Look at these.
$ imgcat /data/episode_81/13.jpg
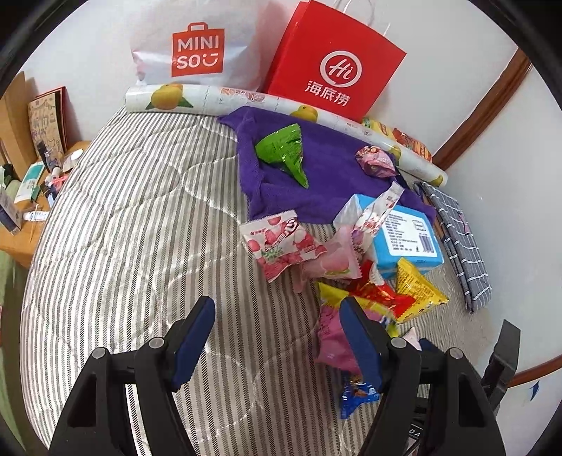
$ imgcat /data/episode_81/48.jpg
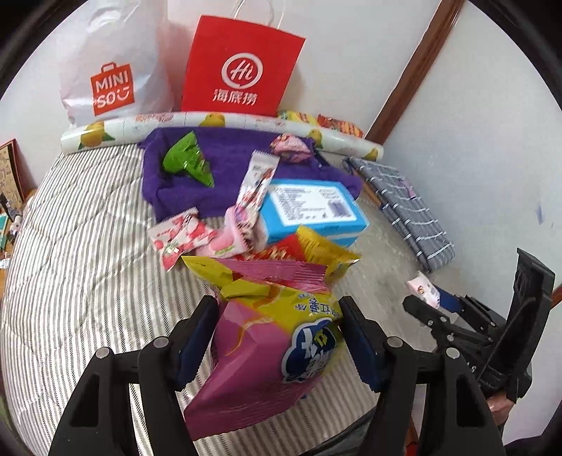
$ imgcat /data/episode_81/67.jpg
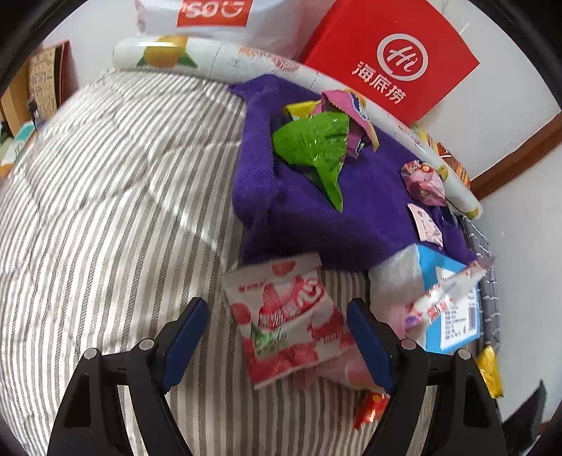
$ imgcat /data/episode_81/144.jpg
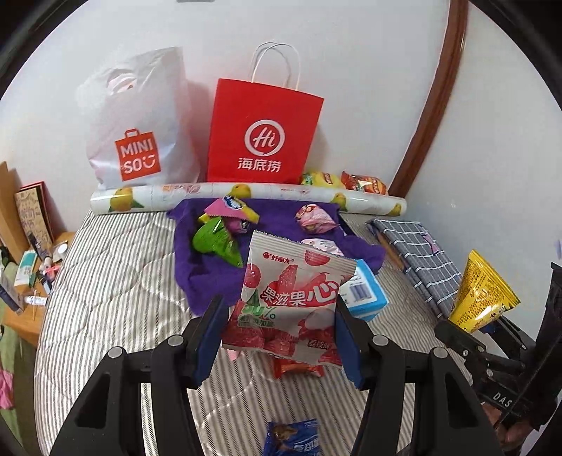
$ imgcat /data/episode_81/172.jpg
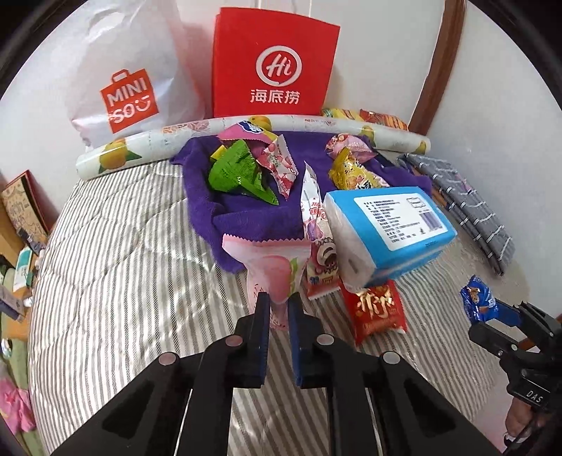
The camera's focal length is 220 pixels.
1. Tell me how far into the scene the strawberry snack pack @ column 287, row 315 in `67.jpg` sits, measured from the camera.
11.4 centimeters
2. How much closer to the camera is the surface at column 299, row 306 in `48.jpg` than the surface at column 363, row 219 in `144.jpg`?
48.0 centimeters
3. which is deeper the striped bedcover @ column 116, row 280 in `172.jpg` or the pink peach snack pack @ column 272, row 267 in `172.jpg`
The striped bedcover
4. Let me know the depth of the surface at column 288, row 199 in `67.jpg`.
12.3 centimeters
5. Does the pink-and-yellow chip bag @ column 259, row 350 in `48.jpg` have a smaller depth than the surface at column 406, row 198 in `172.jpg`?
Yep
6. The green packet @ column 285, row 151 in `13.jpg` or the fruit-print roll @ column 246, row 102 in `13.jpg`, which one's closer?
The green packet
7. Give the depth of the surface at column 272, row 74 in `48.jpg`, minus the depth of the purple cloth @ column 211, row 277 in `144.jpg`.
9.1 centimeters
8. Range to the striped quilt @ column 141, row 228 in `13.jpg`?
18.5 centimeters
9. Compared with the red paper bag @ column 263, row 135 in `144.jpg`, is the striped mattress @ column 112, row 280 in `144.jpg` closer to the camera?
Yep
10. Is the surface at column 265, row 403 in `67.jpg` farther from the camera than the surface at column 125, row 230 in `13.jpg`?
Nope
